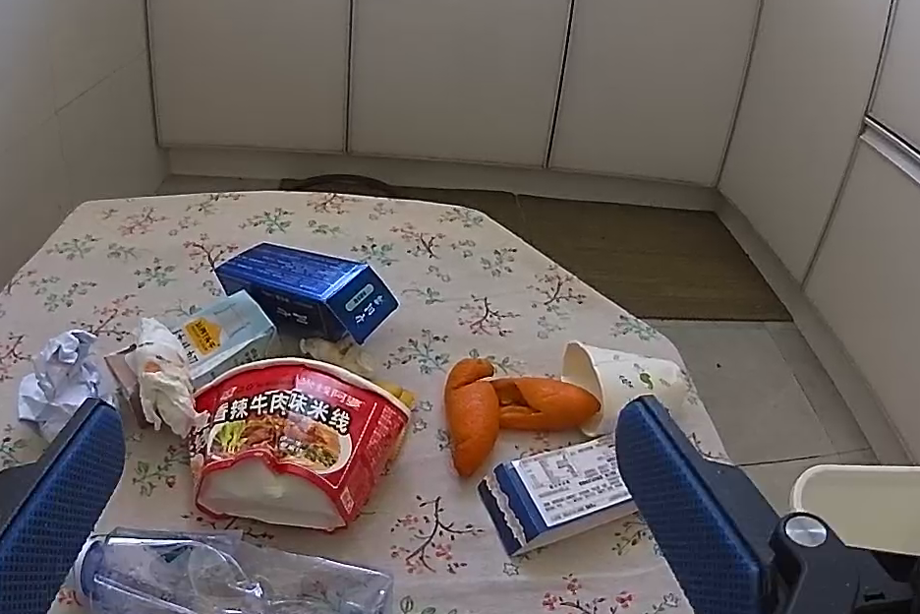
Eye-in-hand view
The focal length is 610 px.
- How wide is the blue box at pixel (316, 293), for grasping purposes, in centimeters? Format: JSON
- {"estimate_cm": 6.3}
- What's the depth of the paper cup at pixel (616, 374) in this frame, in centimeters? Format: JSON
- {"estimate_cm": 38.9}
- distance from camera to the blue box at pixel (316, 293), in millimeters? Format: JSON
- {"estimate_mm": 419}
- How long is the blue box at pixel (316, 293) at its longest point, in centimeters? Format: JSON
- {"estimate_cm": 14.1}
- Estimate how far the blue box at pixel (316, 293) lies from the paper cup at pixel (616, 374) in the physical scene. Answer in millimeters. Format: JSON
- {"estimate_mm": 217}
